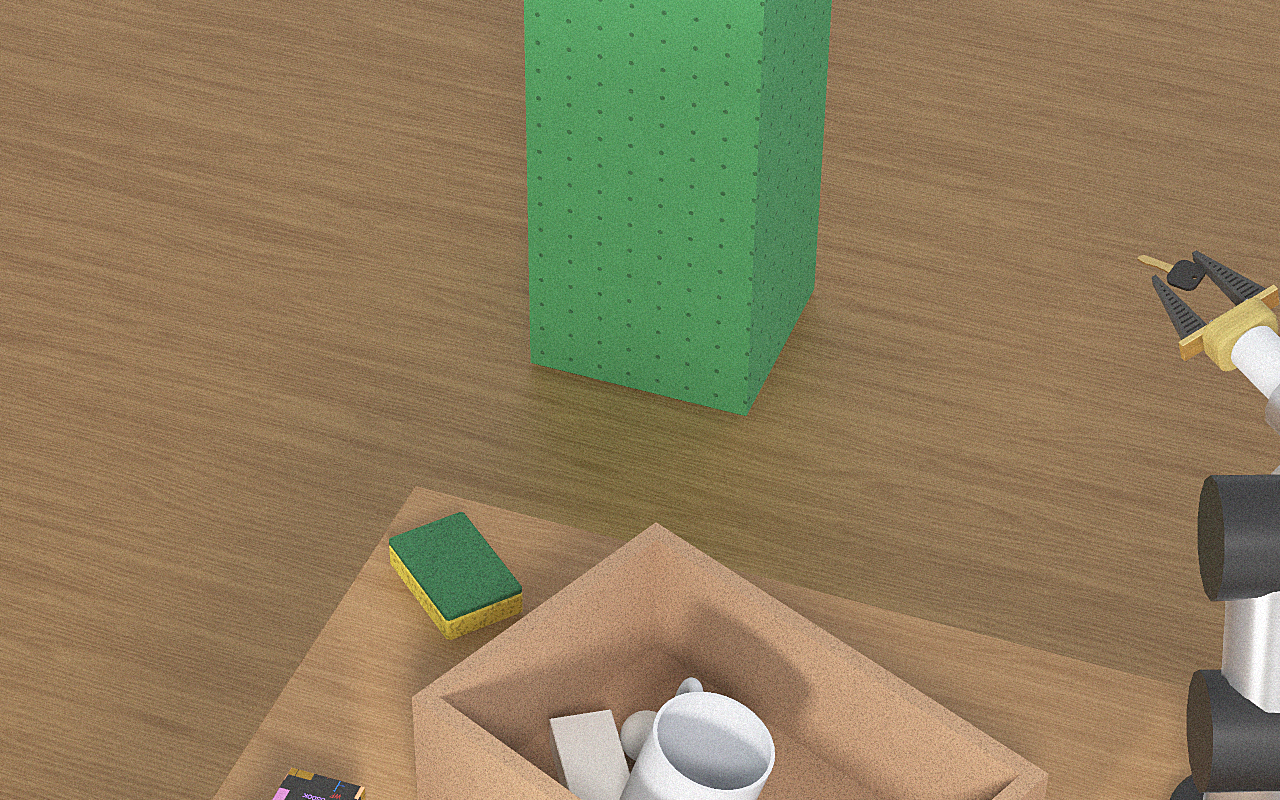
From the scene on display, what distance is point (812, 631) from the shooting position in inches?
86.08

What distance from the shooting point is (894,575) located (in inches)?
135.87

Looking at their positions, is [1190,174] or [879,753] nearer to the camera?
[879,753]

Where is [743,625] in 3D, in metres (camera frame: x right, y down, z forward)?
(0.079, 0.172, 2.234)

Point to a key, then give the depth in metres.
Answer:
(1178, 272), 2.397 metres

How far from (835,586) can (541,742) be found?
3.997 feet

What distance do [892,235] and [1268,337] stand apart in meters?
1.663

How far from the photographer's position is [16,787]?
3.183 metres

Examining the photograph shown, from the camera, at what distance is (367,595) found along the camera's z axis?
2383mm

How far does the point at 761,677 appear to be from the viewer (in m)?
2.251

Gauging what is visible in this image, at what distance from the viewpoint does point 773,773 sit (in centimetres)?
223.5

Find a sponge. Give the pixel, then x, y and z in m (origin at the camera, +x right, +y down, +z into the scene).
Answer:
(455, 575), at (-0.148, 0.141, 2.361)

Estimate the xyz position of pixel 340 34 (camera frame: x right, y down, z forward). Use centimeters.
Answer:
(-44.1, -53.8, 432.0)

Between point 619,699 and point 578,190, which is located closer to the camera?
point 619,699

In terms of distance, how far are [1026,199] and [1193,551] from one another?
28.13 inches

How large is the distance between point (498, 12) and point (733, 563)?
123.1 cm

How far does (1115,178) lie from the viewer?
4.063m

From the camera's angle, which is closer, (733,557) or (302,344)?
(733,557)

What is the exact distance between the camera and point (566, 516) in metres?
3.524
